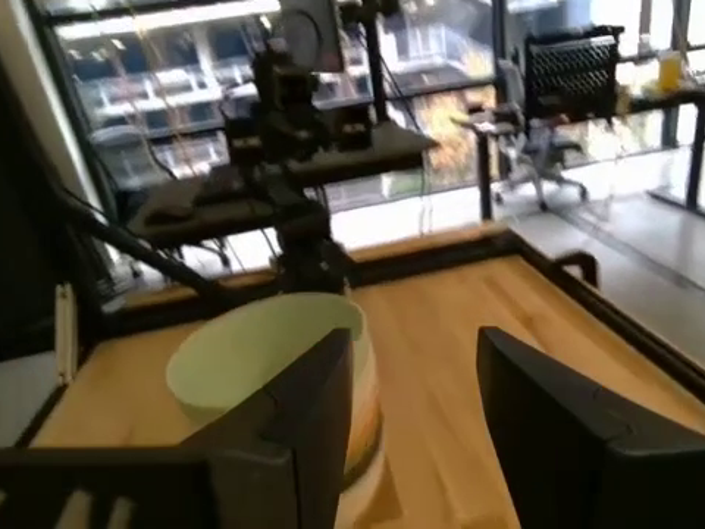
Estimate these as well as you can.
estimated depth of point (457, 200): 3.70 metres
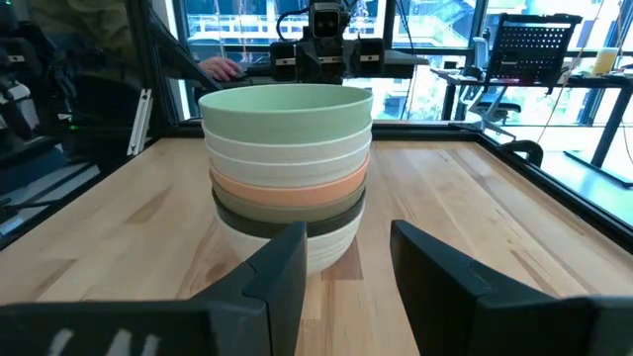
estimated depth of point (190, 30): 3.41 metres
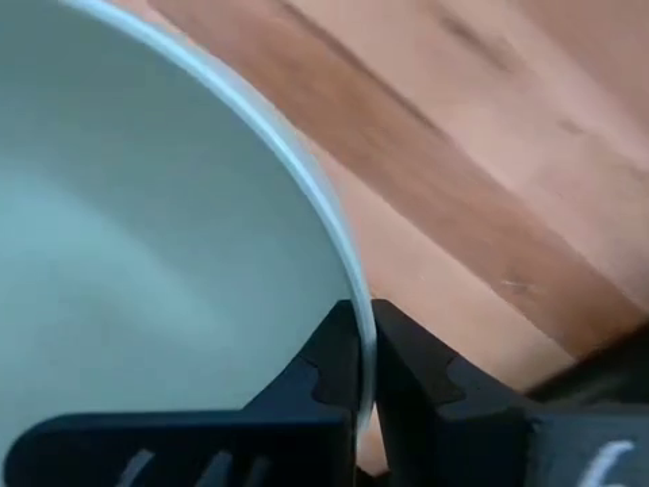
estimated depth of point (365, 310): 0.09 metres
